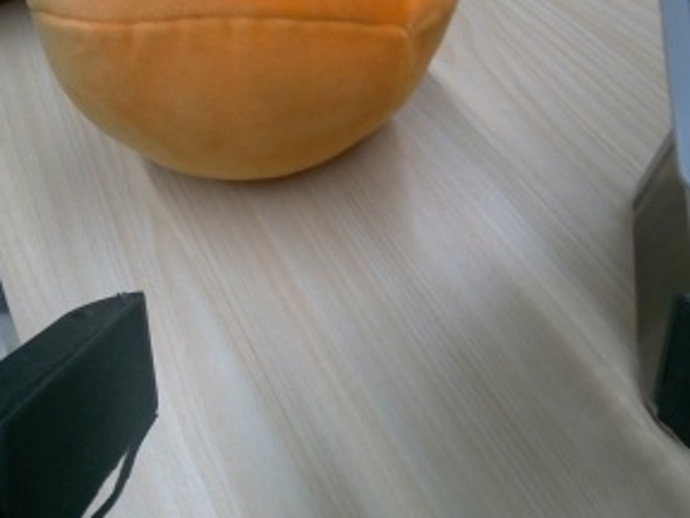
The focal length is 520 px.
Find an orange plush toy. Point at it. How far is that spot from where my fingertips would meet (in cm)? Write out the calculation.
Where the fingertips would meet: at (399, 303), depth: about 11.2 cm
Orange plush toy: at (238, 77), depth: about 16.8 cm
Ahead = object depth - fingertip depth = 16.8 - 11.2 = 5.6 cm
Right of the fingertips: about -4.8 cm
Down from the fingertips: about -7.0 cm
Total distance = sqrt(ahead^2 + right^2 + down^2) = sqrt(5.6^2 + (-4.8)^2 + (-7.0)^2) = 10.2 cm
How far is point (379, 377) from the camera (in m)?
0.199
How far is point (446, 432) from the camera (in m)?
0.189
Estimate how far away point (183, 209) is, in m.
0.234
